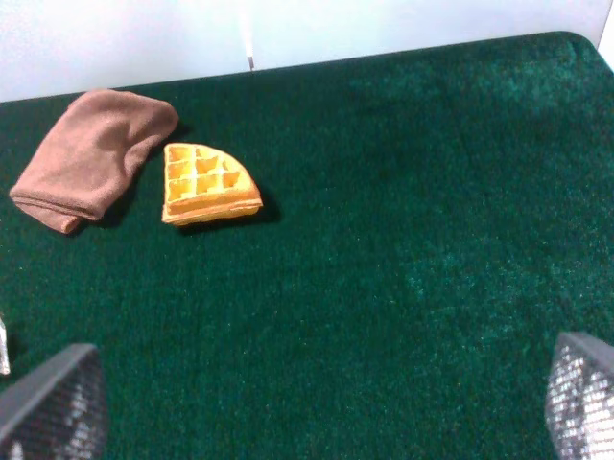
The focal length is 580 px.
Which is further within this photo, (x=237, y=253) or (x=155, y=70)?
(x=155, y=70)

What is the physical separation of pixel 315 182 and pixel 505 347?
223 mm

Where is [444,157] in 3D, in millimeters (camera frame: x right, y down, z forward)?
(127, -69, 551)

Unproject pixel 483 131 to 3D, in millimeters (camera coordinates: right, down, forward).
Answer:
(169, -96, 571)

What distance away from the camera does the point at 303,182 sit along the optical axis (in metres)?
0.544

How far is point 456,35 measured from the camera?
0.677 metres

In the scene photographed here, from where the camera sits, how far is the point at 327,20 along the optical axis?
2.134 ft

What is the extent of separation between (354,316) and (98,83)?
0.432 metres

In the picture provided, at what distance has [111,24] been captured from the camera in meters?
0.631

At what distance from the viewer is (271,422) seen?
1.293ft

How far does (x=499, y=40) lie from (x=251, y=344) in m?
0.462

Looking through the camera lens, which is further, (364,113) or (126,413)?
(364,113)

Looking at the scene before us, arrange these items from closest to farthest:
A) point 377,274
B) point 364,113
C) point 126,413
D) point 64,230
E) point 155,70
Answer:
point 126,413 → point 377,274 → point 64,230 → point 364,113 → point 155,70

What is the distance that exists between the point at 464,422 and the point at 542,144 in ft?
0.955

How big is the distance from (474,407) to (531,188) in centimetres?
21.8

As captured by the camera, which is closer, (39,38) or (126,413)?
(126,413)

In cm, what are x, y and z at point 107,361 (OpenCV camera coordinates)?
(-14.8, 9.7, 43.4)

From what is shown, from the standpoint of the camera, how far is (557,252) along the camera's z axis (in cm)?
46.9

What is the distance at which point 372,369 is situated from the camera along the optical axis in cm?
41.3

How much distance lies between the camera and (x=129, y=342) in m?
0.443

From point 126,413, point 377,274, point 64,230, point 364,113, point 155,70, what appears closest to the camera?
point 126,413

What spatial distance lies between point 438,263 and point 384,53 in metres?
0.314

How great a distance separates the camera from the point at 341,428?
0.387 m
